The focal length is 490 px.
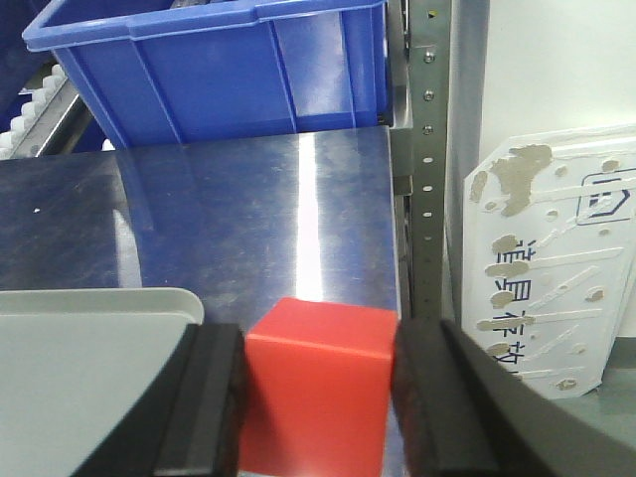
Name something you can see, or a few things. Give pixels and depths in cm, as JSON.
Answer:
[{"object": "red block", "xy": [318, 369], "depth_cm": 10.5}, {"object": "white peeling placard", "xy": [547, 258], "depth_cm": 84.1}]

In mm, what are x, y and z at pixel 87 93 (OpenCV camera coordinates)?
(-243, -137, 524)

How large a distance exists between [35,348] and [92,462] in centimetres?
32.2

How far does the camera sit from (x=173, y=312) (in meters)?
0.35

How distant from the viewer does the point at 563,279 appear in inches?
34.12

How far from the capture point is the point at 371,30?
454 millimetres

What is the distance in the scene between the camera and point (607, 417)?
3.343 ft

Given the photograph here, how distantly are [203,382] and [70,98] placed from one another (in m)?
0.70

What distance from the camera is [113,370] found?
32.0 cm

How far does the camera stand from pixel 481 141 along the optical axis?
0.72 metres

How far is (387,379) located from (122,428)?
0.170 feet

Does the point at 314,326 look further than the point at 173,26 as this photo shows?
No

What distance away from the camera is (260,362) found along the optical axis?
0.349 ft

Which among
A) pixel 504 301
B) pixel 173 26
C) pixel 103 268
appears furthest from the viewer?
pixel 504 301

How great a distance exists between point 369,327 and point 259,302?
0.802 ft

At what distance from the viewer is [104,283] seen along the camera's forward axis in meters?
0.39

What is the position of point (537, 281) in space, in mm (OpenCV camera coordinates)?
(384, 103, 871)

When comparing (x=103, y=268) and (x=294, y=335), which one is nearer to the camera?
(x=294, y=335)
